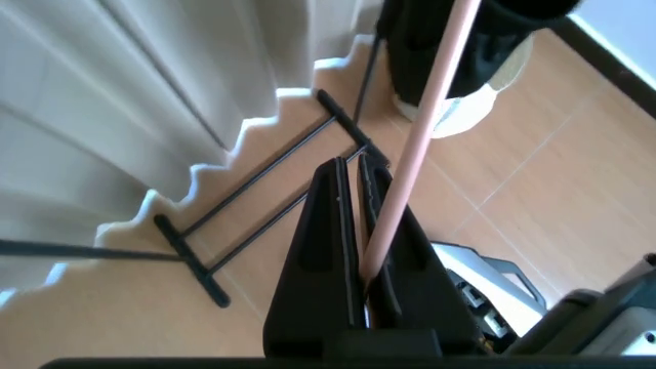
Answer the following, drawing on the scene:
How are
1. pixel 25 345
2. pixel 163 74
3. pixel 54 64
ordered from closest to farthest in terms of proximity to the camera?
1. pixel 54 64
2. pixel 163 74
3. pixel 25 345

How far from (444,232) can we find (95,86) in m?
1.153

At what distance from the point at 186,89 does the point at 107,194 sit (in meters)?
0.390

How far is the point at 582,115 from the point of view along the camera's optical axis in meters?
1.395

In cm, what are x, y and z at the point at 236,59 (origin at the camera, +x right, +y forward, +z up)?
(-24.1, 90.1, 34.8)

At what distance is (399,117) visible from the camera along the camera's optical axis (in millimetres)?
1359

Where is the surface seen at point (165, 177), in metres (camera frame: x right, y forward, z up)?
(-0.510, 1.060, 0.030)

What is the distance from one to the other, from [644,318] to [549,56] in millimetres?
1561

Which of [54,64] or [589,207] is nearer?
[54,64]

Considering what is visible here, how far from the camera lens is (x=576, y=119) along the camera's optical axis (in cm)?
139.1

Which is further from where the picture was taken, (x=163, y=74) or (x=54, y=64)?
(x=163, y=74)

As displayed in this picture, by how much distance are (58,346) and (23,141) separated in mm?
907

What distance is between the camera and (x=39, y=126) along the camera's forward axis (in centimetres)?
60.2

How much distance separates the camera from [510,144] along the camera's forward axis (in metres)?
1.359

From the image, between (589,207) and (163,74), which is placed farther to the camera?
(589,207)

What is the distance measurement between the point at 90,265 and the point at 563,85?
6.688 feet

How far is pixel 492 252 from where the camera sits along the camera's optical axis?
1241 mm

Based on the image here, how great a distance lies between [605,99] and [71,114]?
1888mm

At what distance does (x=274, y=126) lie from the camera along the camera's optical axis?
4.342 feet

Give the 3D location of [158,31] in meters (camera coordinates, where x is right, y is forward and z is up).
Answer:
(-0.323, 0.639, 0.304)

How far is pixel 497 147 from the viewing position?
135.6 cm

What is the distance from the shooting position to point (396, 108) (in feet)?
4.467

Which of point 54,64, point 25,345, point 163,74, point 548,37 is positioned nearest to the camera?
point 54,64
